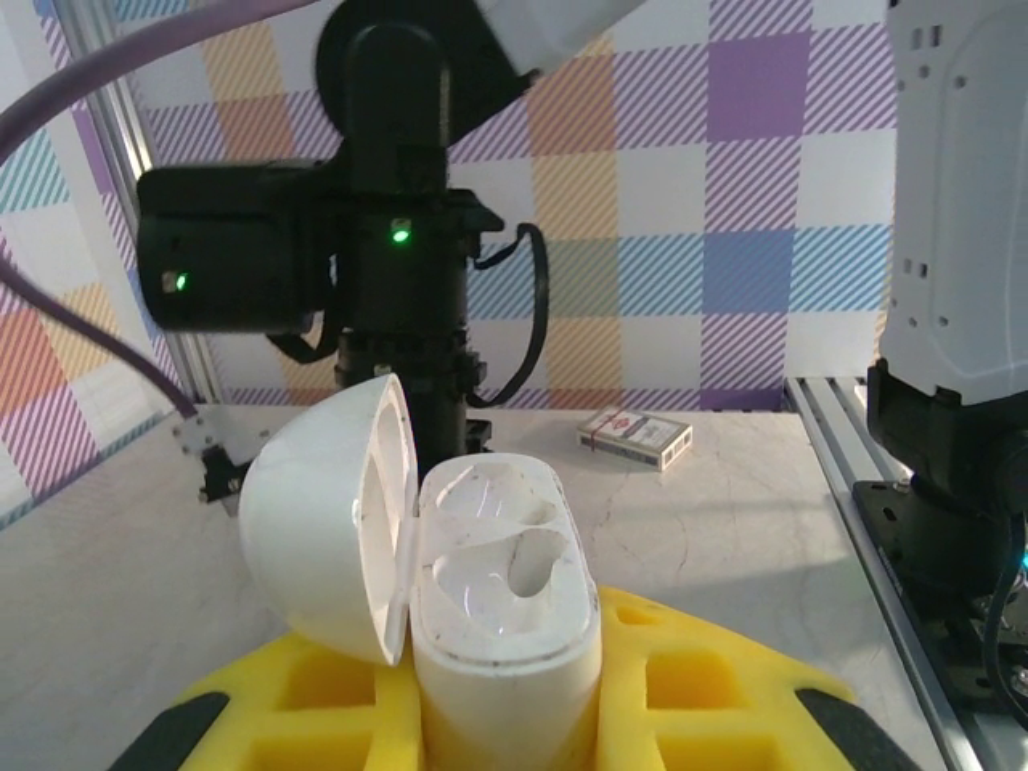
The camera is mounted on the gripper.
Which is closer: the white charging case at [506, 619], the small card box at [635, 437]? the white charging case
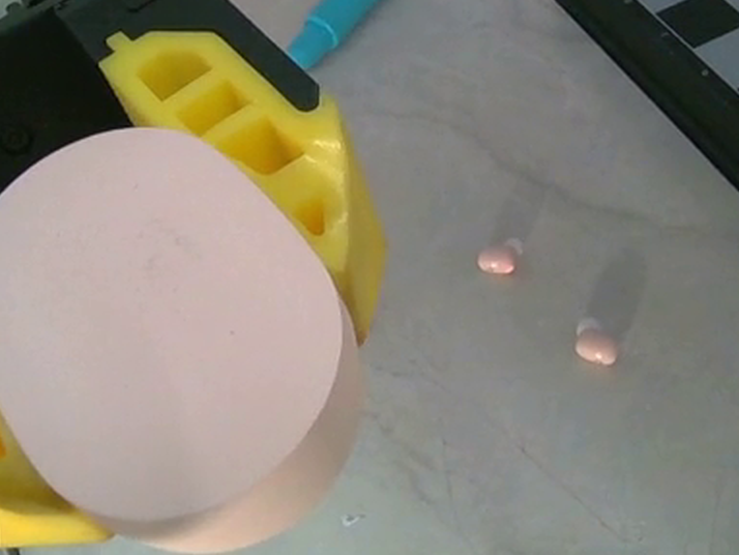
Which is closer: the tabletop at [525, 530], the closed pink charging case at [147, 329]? the closed pink charging case
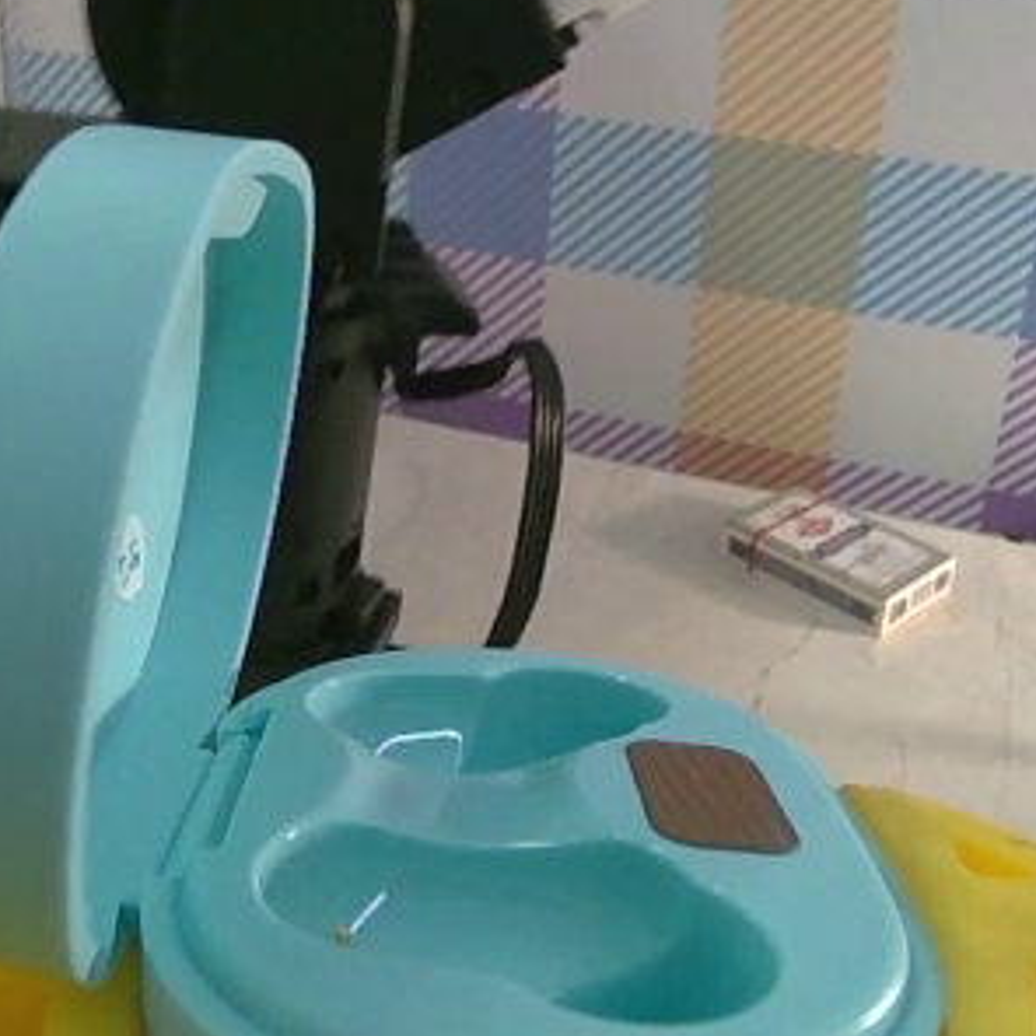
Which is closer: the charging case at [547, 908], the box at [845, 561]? the charging case
